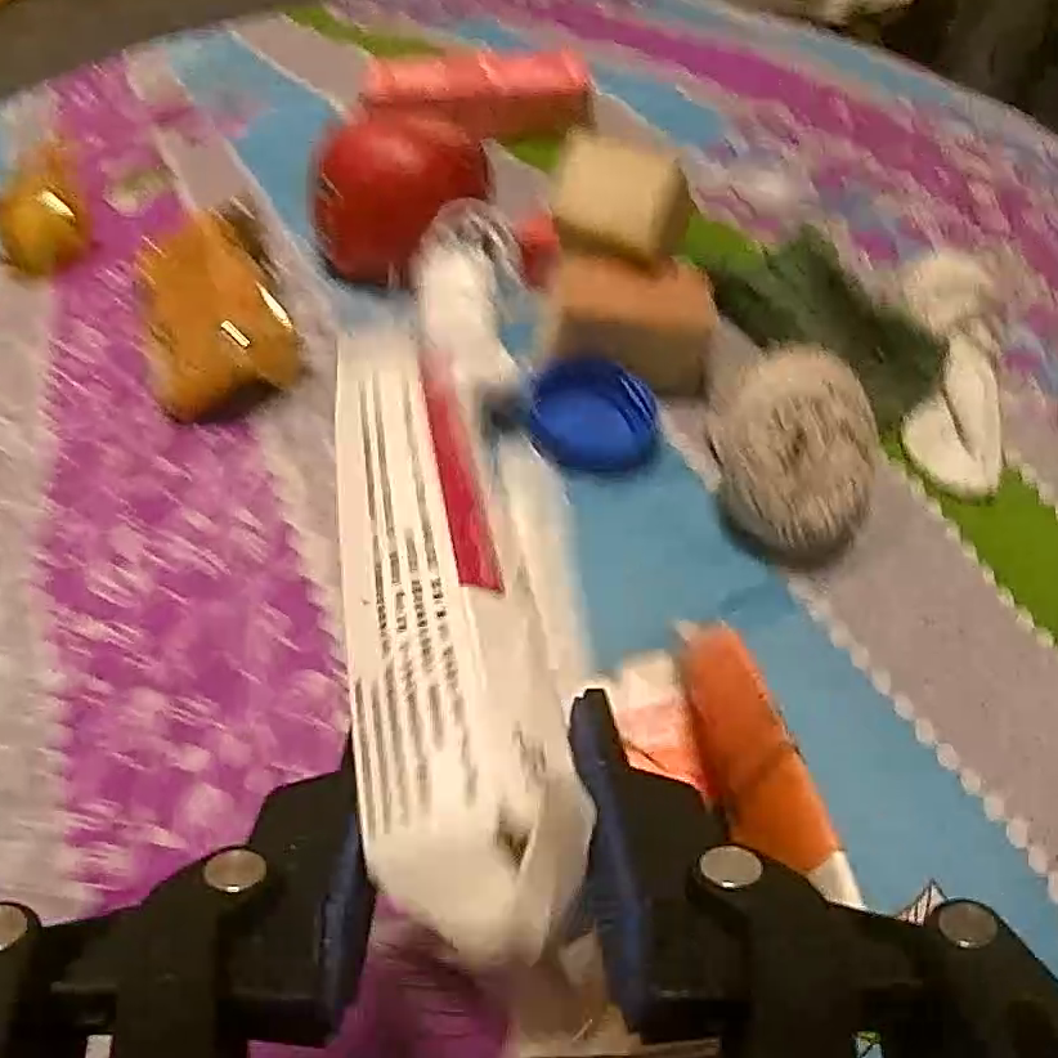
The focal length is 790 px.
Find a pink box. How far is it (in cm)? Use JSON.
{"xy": [479, 80], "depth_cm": 39.6}
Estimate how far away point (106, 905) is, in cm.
14.3
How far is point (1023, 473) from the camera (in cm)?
22.0
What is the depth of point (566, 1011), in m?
0.120
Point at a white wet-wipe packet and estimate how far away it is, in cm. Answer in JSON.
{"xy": [440, 584], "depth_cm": 10.8}
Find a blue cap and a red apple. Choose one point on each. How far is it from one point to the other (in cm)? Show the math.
Blue cap: pixel (593, 412), depth ≈ 23.4 cm
Red apple: pixel (395, 196), depth ≈ 27.9 cm
Difference across the image ≈ 11.3 cm
Depth difference = 27.9 - 23.4 = 4.5 cm
Straight-line distance = sqrt(difference across the image^2 + depth difference^2) = sqrt(11.3^2 + 4.5^2) = 12.2 cm
